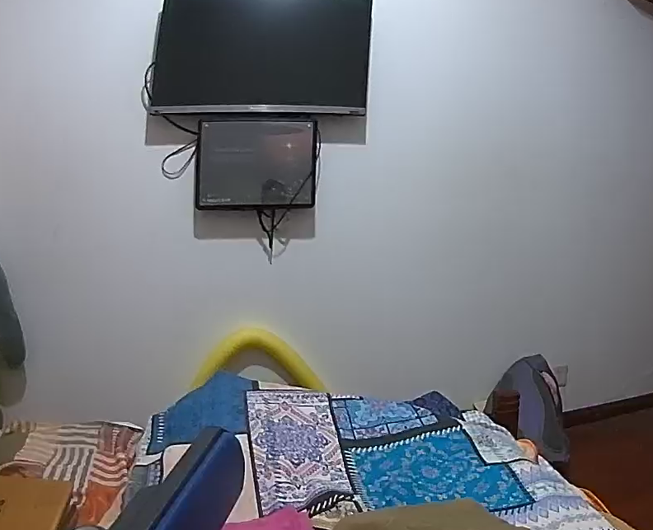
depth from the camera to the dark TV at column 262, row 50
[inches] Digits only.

63.3

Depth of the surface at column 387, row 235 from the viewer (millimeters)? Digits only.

1814

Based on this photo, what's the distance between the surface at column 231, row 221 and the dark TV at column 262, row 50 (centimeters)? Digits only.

58.7

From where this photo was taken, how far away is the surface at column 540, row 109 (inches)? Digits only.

72.7

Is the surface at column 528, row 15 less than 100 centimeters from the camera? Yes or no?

No

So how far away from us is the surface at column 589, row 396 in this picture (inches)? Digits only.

80.7

